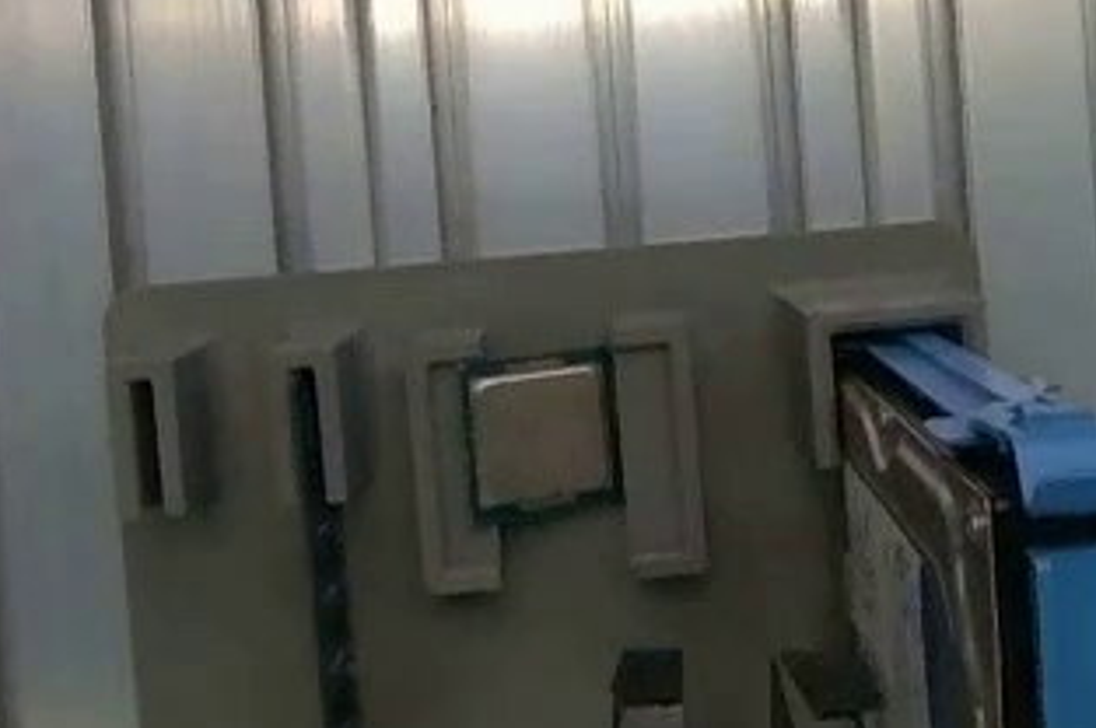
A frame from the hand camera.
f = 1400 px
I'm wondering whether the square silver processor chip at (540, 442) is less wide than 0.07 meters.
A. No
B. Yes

B

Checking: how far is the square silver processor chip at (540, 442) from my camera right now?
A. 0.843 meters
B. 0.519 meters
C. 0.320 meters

C

